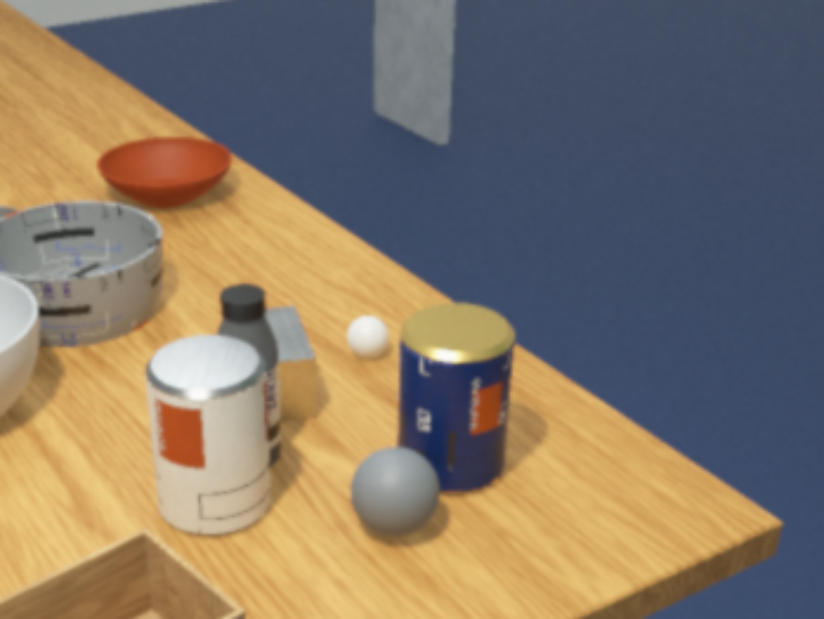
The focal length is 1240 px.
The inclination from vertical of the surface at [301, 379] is 0°.
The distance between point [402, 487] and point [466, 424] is 69mm.
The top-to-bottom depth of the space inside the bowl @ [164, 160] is 34mm.
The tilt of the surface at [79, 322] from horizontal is 84°.
